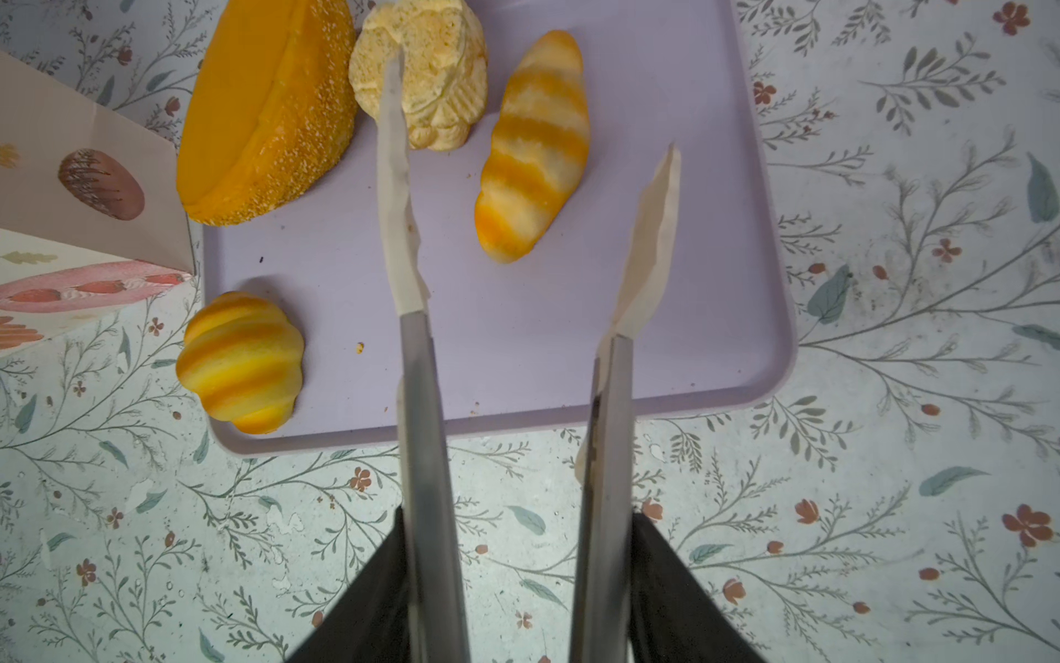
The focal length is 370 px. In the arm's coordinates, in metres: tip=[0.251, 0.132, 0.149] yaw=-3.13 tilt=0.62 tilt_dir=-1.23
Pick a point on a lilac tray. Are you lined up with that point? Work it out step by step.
Lilac tray: pixel (520, 319)
Going straight down, the gripper lands at: (573, 437)
Offset right in the image ~ -0.031 m
Offset up in the image ~ 0.068 m
Image right, in the arm's axes = (cos(yaw), sin(yaw)) = (cos(-3.13), sin(-3.13)) = (-1.000, -0.012)
Image up, in the arm's axes = (-sin(yaw), cos(yaw)) = (0.012, -1.000)
Move = offset right * image right + offset up * image up = -0.031 * (-1.000, -0.012) + 0.068 * (0.012, -1.000) = (0.032, -0.068) m
Target = tip + move = (0.251, 0.132) + (0.032, -0.068) = (0.283, 0.064) m
Length of the move = sqrt(0.032**2 + (-0.068)**2) = 0.075 m
Lined up (within 0.02 m)? 0.075 >= 0.02, so no
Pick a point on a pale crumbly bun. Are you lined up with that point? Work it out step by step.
Pale crumbly bun: pixel (436, 29)
Going straight down, the gripper lands at: (573, 437)
Offset right in the image ~ -0.065 m
Offset up in the image ~ 0.212 m
Image right, in the arm's axes = (cos(yaw), sin(yaw)) = (cos(-3.13), sin(-3.13)) = (-1.000, -0.012)
Image up, in the arm's axes = (-sin(yaw), cos(yaw)) = (0.012, -1.000)
Move = offset right * image right + offset up * image up = -0.065 * (-1.000, -0.012) + 0.212 * (0.012, -1.000) = (0.068, -0.211) m
Target = tip + move = (0.251, 0.132) + (0.068, -0.211) = (0.319, -0.079) m
Length of the move = sqrt(0.068**2 + (-0.211)**2) = 0.222 m
Lined up (within 0.02 m)? 0.222 >= 0.02, so no
